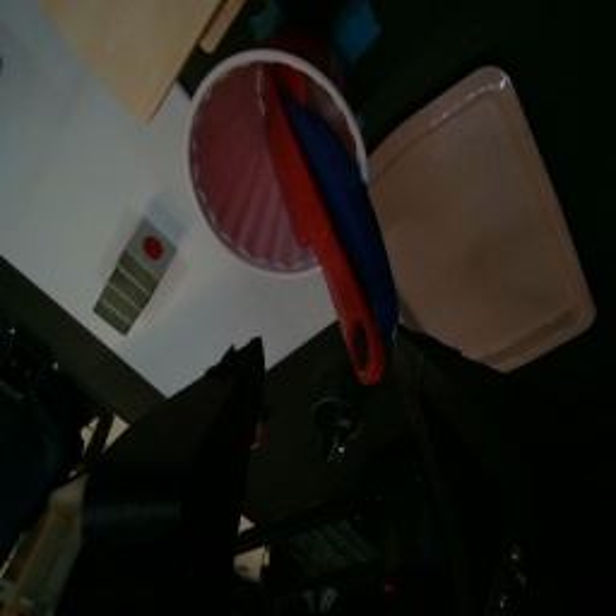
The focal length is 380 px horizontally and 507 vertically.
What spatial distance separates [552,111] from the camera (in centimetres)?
25.2

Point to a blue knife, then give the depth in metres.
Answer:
[357,241], 0.166 metres

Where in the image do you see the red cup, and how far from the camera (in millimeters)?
(241, 184), 242 millimeters

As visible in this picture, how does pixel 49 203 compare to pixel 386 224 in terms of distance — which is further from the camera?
pixel 49 203

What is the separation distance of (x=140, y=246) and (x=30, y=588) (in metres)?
2.61

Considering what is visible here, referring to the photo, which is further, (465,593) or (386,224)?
(386,224)

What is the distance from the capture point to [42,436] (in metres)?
0.79

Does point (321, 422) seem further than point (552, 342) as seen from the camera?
Yes

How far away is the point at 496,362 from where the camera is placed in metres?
0.36

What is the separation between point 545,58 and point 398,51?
0.303 ft

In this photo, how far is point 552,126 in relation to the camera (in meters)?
0.26

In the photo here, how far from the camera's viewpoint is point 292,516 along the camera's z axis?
1.950ft

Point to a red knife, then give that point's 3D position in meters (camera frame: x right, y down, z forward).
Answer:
[309, 184], at (-0.001, -0.050, 0.200)

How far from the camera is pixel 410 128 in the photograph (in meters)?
0.27

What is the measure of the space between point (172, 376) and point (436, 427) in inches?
15.69

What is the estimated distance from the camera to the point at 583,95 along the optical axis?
0.801ft

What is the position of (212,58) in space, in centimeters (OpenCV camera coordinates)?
(-6.9, -13.3, 26.5)

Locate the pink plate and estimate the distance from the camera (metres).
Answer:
[494, 217], 0.296 metres

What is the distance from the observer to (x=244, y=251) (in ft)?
0.73

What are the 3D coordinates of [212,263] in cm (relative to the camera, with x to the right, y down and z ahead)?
(-9.2, -3.2, 35.6)

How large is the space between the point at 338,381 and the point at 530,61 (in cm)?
26.2
